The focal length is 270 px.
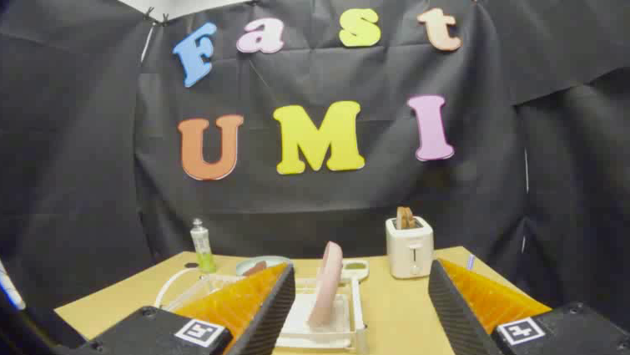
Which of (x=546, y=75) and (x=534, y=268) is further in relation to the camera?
(x=534, y=268)

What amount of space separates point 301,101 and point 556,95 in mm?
1032

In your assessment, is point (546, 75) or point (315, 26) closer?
point (546, 75)

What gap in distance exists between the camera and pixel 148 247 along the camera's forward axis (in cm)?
109.2

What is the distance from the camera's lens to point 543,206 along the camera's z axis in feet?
2.584

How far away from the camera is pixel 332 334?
36.3 centimetres

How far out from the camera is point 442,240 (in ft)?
3.309

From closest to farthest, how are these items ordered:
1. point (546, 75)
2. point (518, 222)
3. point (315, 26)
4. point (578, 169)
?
point (578, 169)
point (546, 75)
point (518, 222)
point (315, 26)

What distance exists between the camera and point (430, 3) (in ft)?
3.291

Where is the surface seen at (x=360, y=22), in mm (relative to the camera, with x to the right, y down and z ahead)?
(181, -818, 1039)

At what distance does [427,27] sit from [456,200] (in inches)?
37.20

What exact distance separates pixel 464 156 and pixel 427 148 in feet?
0.575

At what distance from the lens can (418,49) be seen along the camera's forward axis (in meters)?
1.013

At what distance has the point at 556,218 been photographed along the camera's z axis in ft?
2.318

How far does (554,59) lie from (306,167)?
1.119 meters

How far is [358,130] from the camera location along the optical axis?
1.047m

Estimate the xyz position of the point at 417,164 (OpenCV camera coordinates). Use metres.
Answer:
(0.408, -0.059, 1.022)
